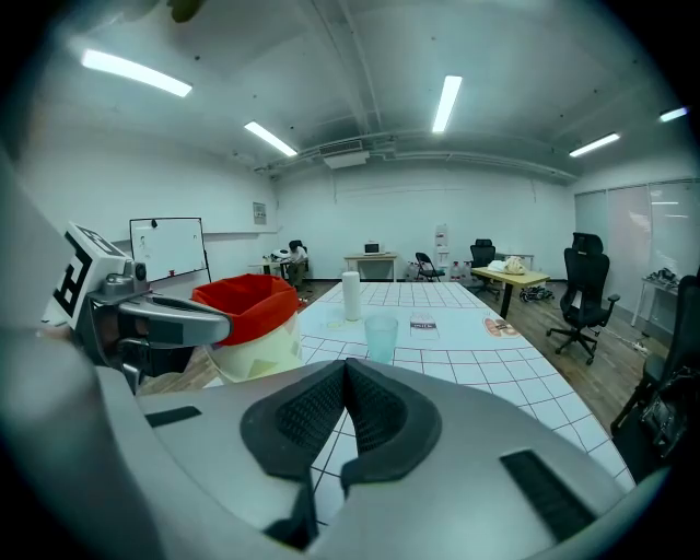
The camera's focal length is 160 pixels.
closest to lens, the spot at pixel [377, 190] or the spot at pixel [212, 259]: the spot at pixel [212, 259]
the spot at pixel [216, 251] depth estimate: 9 feet
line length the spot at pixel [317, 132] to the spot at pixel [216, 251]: 11 feet
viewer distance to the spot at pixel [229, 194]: 9 feet
